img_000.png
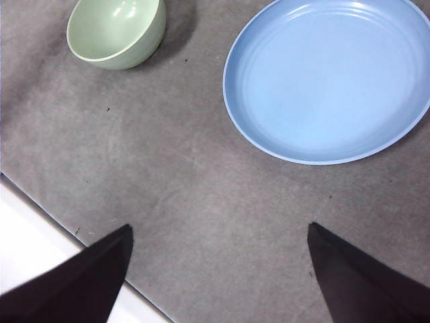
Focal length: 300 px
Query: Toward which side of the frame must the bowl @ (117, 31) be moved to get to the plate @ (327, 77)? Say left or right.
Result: right
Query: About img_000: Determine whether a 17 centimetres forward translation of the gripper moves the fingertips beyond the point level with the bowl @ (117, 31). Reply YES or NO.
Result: NO
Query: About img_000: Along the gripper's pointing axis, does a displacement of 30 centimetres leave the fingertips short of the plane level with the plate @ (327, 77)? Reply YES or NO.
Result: NO
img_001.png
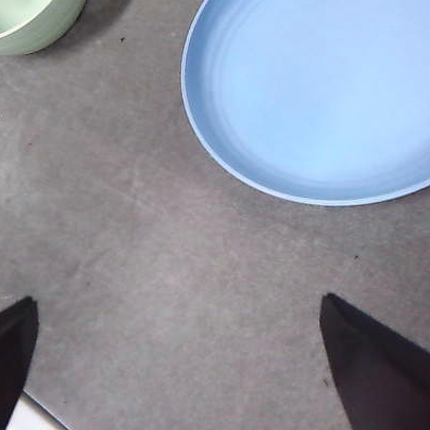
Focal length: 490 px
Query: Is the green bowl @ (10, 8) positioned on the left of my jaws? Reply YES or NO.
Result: YES
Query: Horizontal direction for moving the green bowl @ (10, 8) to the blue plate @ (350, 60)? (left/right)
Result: right
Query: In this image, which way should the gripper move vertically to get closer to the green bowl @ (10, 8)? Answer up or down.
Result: up
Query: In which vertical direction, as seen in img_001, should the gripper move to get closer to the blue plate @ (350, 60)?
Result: up
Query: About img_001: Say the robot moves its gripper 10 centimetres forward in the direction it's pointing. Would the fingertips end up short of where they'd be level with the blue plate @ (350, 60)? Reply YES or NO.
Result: YES
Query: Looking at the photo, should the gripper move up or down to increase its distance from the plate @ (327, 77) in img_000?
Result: down
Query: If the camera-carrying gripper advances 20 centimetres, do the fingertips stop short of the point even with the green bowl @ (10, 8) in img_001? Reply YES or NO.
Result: YES
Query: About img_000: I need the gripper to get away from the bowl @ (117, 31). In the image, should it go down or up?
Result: down
